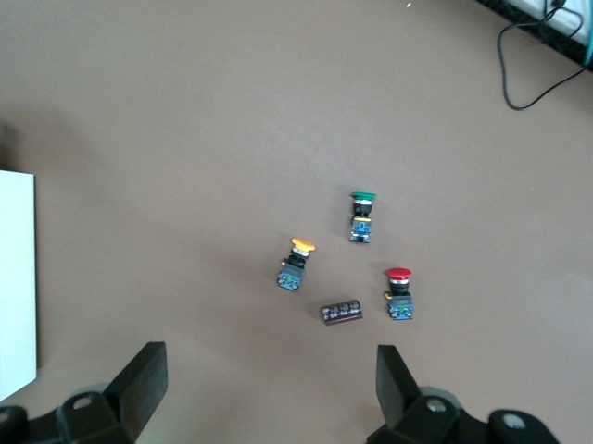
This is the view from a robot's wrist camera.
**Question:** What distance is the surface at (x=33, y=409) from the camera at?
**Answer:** 626 mm

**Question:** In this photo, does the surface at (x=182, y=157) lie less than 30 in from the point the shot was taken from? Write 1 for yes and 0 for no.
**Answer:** 1

